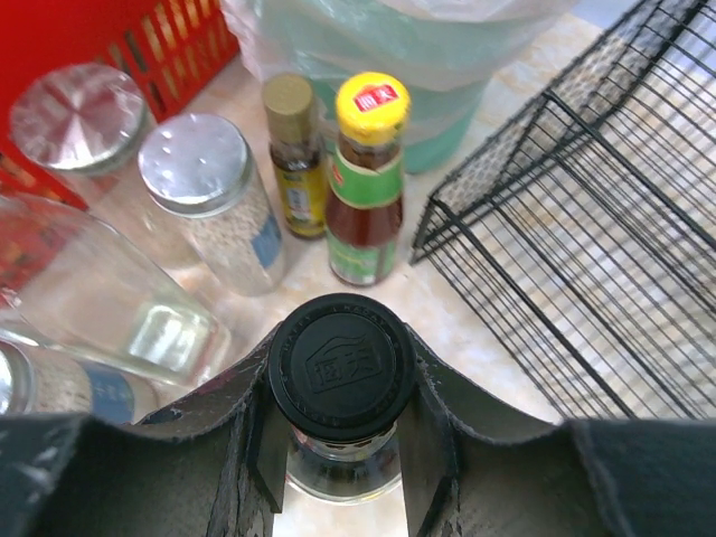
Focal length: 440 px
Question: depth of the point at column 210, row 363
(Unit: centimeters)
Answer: ~31.6 centimeters.

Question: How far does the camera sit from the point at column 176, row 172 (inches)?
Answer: ~8.8 inches.

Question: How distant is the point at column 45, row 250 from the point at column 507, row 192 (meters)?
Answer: ~0.347 meters.

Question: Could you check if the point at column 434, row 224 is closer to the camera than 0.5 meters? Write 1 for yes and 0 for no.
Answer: 1

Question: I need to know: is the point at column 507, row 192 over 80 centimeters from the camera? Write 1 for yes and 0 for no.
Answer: 0

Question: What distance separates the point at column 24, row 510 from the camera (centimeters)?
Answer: ~2.9 centimeters.

